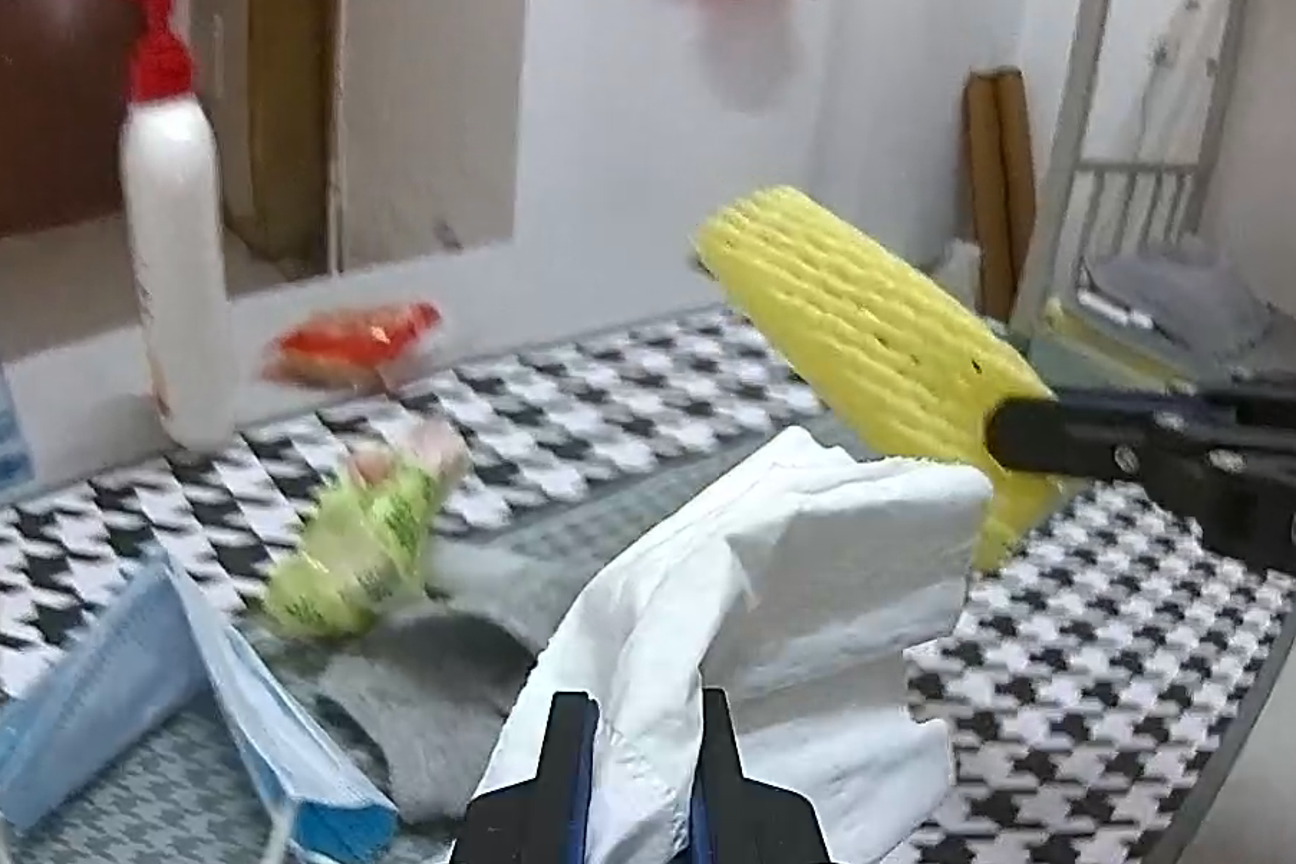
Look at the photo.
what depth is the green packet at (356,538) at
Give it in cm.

around 24.8 cm

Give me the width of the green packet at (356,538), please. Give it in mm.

around 40 mm

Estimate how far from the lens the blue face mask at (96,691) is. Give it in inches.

around 7.8 in

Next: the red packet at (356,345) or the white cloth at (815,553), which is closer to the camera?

the white cloth

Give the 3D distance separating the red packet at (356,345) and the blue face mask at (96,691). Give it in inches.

around 9.3 in

